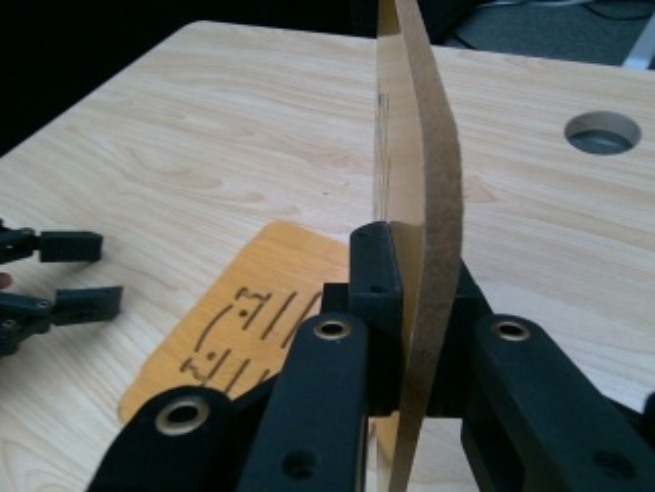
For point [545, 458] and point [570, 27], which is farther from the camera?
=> point [570, 27]
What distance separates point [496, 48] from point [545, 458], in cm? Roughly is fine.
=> 168 cm
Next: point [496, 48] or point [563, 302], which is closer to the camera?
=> point [563, 302]
